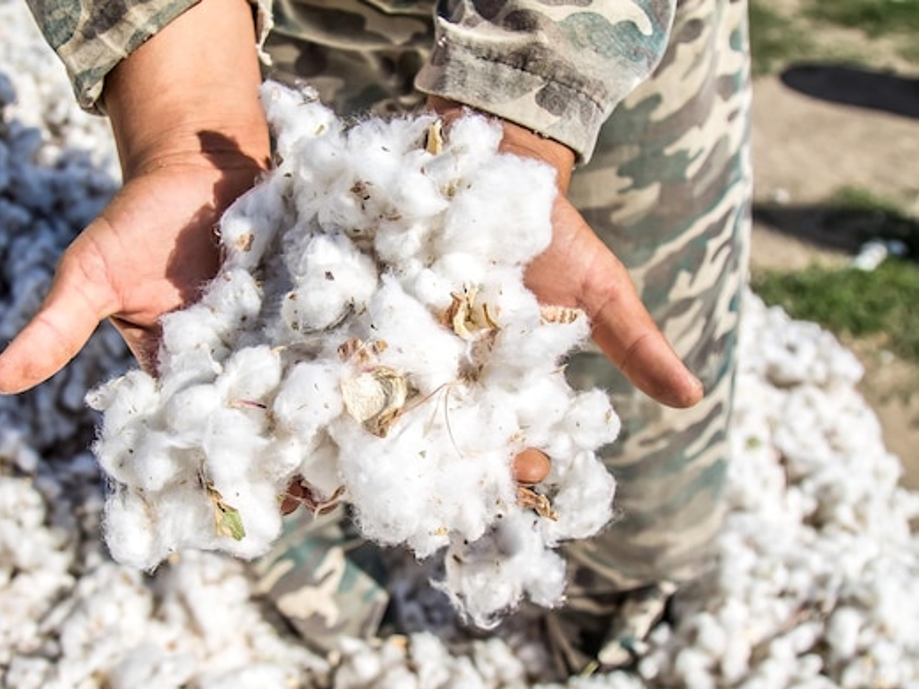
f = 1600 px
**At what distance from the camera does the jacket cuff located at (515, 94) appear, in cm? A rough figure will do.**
The depth is 73 centimeters.

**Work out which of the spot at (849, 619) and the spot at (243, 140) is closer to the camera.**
That's the spot at (243, 140).

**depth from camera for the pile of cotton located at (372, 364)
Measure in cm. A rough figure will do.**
Roughly 66 centimeters from the viewpoint.

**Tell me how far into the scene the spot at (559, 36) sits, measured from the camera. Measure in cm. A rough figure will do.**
It's roughly 73 centimeters from the lens.

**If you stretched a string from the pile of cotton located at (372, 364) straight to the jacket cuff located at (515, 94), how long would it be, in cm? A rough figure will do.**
My estimate is 15 centimeters.

